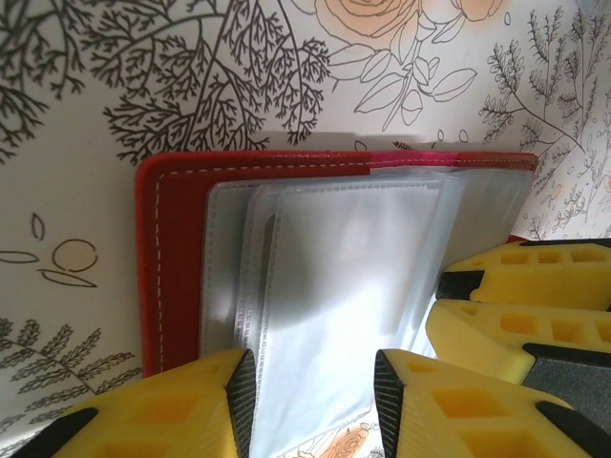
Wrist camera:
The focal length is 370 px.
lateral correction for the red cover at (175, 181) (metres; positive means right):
-0.03
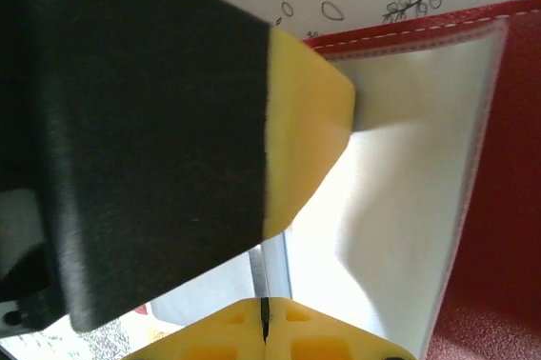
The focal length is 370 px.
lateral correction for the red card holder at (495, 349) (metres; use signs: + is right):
+0.06
